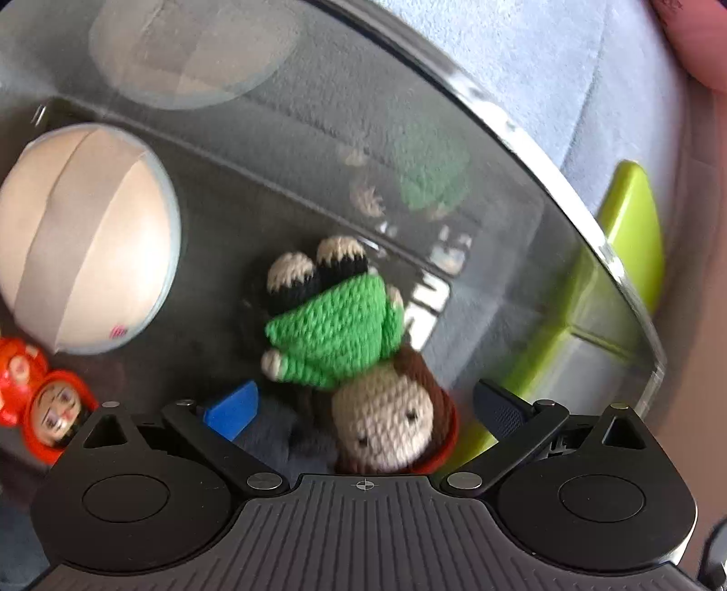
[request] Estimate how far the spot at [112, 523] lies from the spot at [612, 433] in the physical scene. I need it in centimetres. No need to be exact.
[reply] 13cm
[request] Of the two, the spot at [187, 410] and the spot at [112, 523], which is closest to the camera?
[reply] the spot at [112, 523]
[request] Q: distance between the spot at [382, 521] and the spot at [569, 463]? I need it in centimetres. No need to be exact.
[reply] 5cm
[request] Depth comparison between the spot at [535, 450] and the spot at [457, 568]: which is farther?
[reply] the spot at [535, 450]
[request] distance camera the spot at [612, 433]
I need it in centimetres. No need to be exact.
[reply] 8cm
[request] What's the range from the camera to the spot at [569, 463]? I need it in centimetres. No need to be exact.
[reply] 6cm
